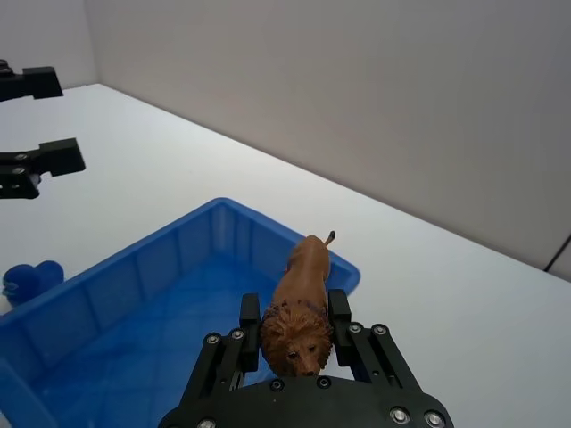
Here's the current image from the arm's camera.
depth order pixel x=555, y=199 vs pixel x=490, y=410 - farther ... Pixel x=555, y=199
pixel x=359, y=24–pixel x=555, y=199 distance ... 32.9 cm
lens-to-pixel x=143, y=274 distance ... 32.7 cm
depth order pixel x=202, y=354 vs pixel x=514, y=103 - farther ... Pixel x=514, y=103
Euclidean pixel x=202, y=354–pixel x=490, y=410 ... 28.5 cm
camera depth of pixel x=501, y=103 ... 40.8 cm
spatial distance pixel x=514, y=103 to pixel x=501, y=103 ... 1.2 cm
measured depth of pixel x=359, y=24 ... 46.2 cm
